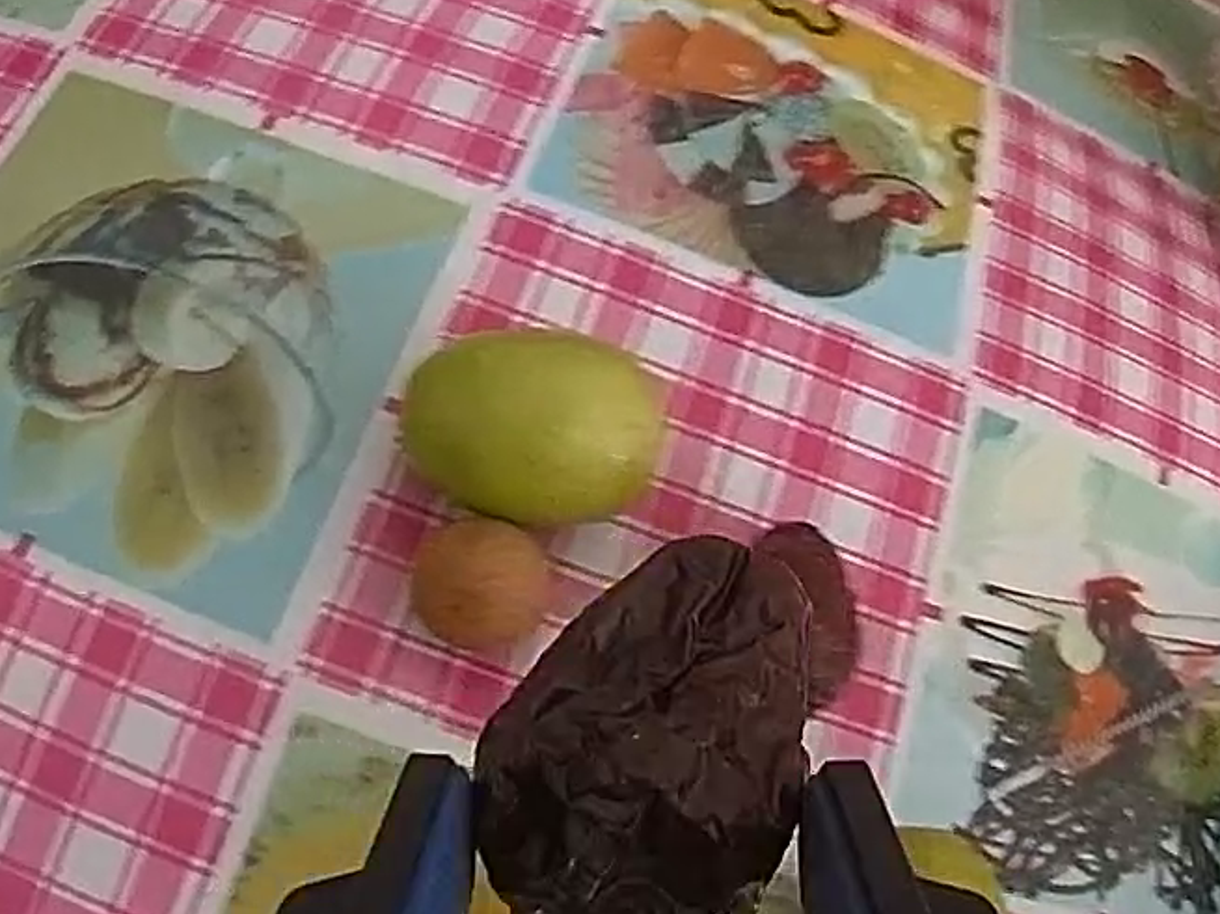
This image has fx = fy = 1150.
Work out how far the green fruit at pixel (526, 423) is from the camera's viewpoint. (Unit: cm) It's roughly 21.2 cm from the lens.
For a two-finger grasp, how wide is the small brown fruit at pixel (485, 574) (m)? My estimate is 0.026 m.
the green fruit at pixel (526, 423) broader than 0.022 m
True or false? true
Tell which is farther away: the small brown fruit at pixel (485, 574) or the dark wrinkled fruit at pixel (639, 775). My answer is the small brown fruit.
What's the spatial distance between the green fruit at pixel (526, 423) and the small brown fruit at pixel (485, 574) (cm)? Roughly 2.9 cm.
